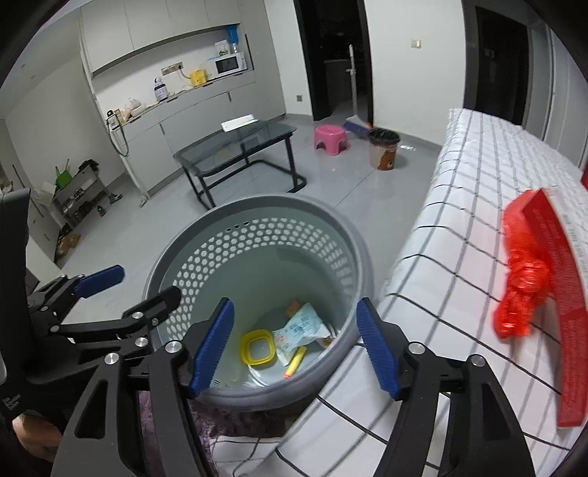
Does pixel (182,245) or pixel (415,112) sit farther from the camera? Reply in plain English. -> In this photo, of pixel (182,245) and pixel (415,112), the more distant one is pixel (415,112).
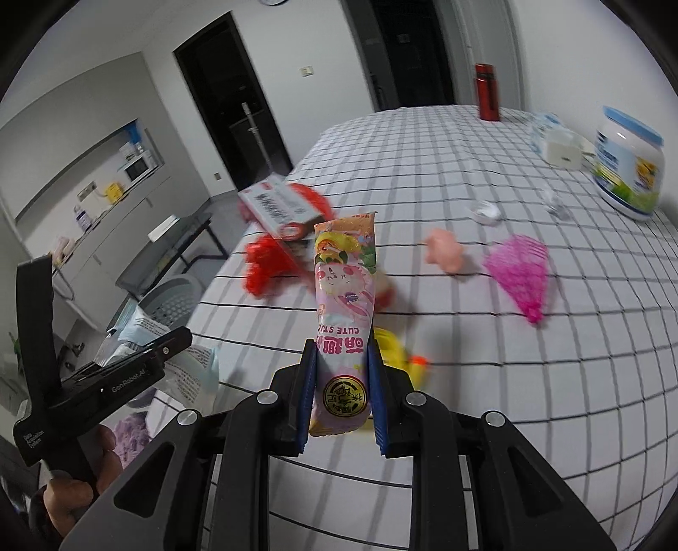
Does pixel (195,223) or pixel (183,160) sit farther from the camera? Reply in plain English. -> In this photo, of pixel (195,223) and pixel (183,160), the more distant one is pixel (183,160).
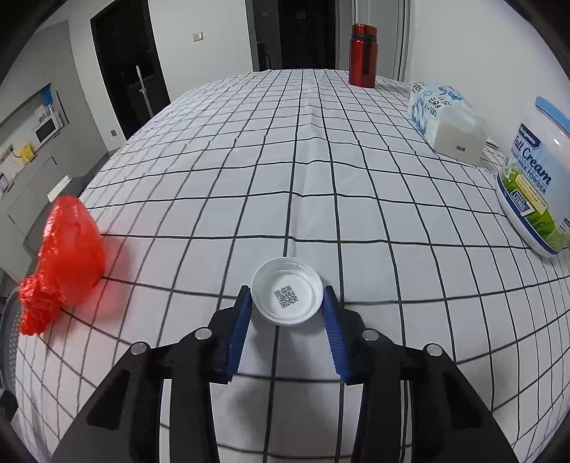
Does pixel (290,188) or pixel (373,309) sit farther from the camera? Reply in plain English. -> In this photo, of pixel (290,188) and pixel (373,309), the more distant one is pixel (290,188).
